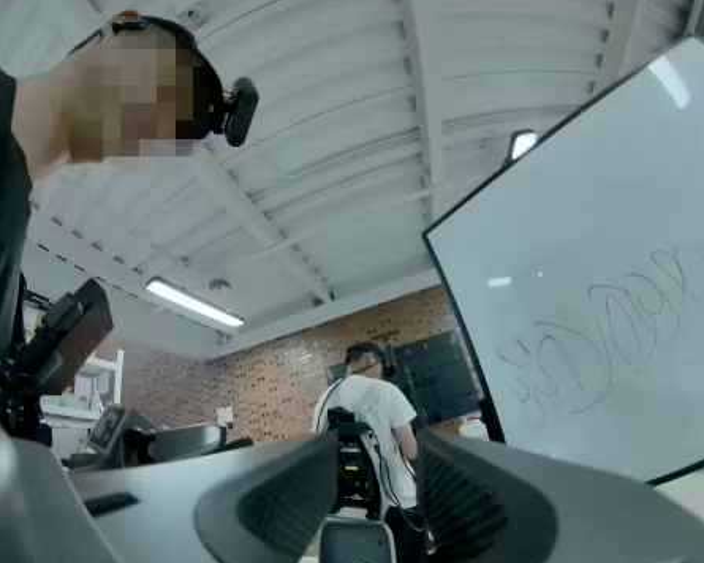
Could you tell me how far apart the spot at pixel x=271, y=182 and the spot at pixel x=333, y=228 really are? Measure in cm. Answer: 77.1 centimetres
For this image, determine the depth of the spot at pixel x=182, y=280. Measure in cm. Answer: 249.5 centimetres
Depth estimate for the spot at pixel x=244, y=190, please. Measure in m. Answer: 1.829 metres
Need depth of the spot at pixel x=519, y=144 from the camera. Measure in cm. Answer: 131.1 centimetres
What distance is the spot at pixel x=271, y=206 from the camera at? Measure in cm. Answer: 202.6 centimetres
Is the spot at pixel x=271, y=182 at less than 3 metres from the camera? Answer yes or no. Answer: yes
